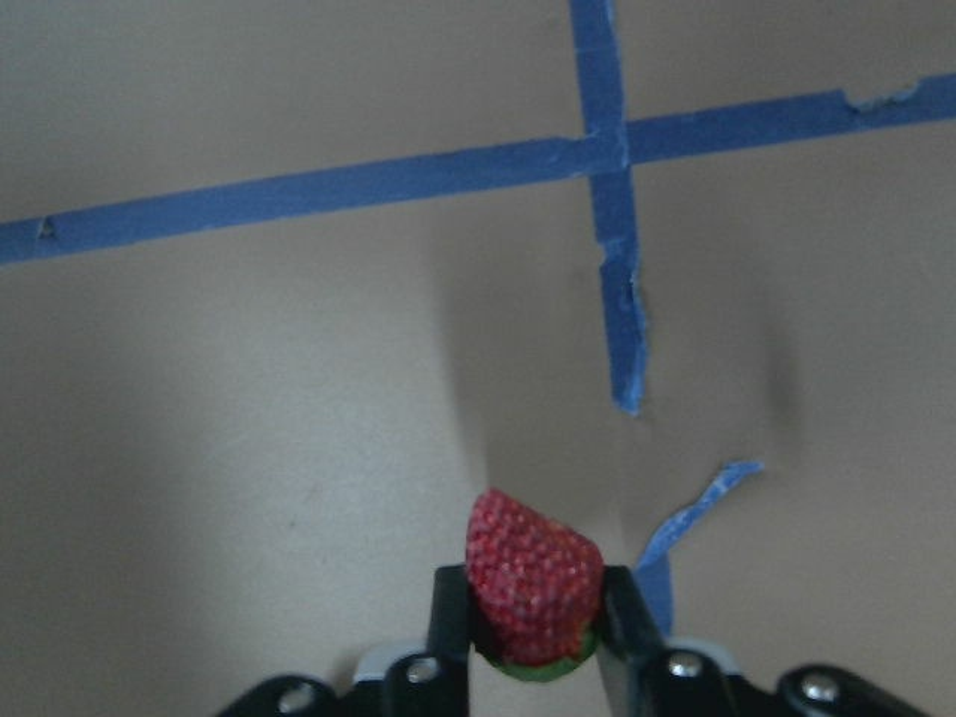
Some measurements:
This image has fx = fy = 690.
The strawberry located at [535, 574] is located 2.9 centimeters from the end effector's fingertips.
